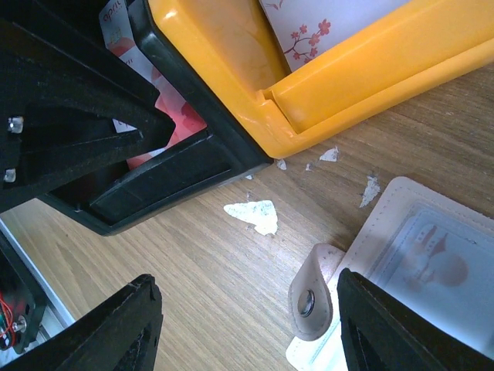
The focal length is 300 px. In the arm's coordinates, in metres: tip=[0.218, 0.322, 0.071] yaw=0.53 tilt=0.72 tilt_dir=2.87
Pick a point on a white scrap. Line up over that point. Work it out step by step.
White scrap: pixel (373, 188)
Spot straight below the gripper: (298, 266)
Gap right in the image ≈ 0.027 m
Gap up in the image ≈ 0.033 m
Image right, in the arm's axes = (cos(yaw), sin(yaw)) = (cos(0.53), sin(0.53)) = (0.863, 0.506)
Image up, in the arm's axes = (-sin(yaw), cos(yaw)) = (-0.506, 0.863)
Move = gap right · image right + gap up · image up = 0.027 · (0.863, 0.506) + 0.033 · (-0.506, 0.863) = (0.007, 0.042) m
New position = tip + move = (0.218, 0.322) + (0.007, 0.042) = (0.225, 0.364) m
Length of the move = √(0.007² + 0.042²) = 0.043 m
Already lined up (within 0.02 m)? 0.043 ≥ 0.02, so no
